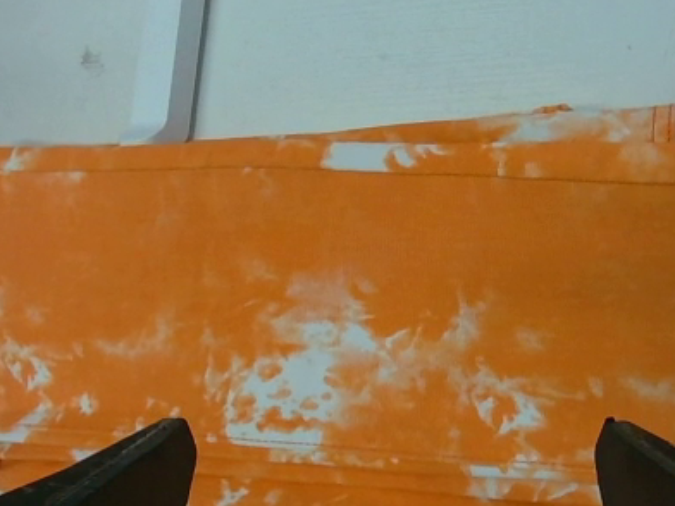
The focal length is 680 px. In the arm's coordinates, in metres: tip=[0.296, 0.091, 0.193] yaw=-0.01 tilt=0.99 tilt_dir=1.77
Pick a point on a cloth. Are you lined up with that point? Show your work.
Cloth: pixel (398, 322)
Spot straight below the gripper: (506, 418)
Gap right in the picture ≈ -0.052 m
Gap up in the picture ≈ 0.046 m
Picture right, in the arm's axes = (cos(yaw), sin(yaw)) = (cos(-0.01), sin(-0.01)) = (1.000, -0.010)
Picture up, in the arm's axes = (-sin(yaw), cos(yaw)) = (0.010, 1.000)
Move = gap right × picture right + gap up × picture up = -0.052 × (1.000, -0.010) + 0.046 × (0.010, 1.000) = (-0.052, 0.047) m
Goal = tip + move = (0.296, 0.091) + (-0.052, 0.047) = (0.244, 0.138) m
Length of the move = √((-0.052)² + 0.047²) = 0.070 m
Lined up (within 0.02 m)? 0.070 ≥ 0.02, so no
